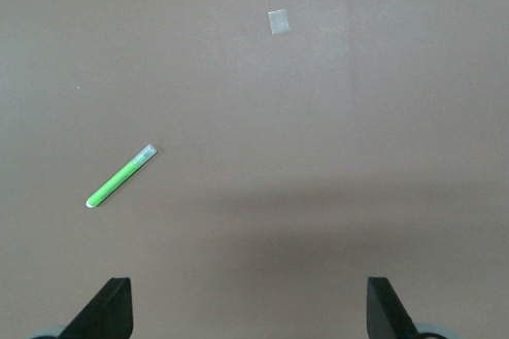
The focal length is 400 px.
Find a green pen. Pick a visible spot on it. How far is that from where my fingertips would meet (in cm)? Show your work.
Where the fingertips would meet: at (250, 286), depth ≈ 16.4 cm
Green pen: at (121, 177), depth ≈ 57.6 cm
Ahead = object depth - fingertip depth = 57.6 - 16.4 = 41.2 cm
Right of the fingertips ≈ -21.2 cm
Down from the fingertips ≈ -0.1 cm
Straight-line distance = √(ahead² + right² + down²) = √(41.2² + (-21.2)² + (-0.1)²) = 46.3 cm
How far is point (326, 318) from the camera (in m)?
0.571
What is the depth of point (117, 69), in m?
0.565
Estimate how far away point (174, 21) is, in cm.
54.9
